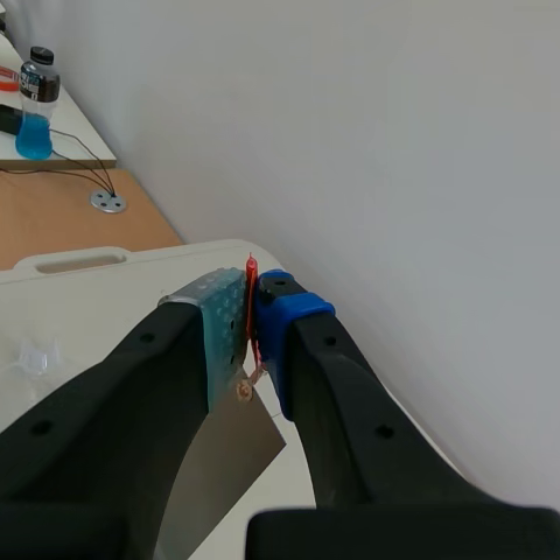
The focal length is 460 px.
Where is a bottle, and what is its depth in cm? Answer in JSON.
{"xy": [39, 78], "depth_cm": 86.2}
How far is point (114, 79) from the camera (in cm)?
105.4
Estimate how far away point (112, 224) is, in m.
0.94
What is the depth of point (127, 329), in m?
0.50
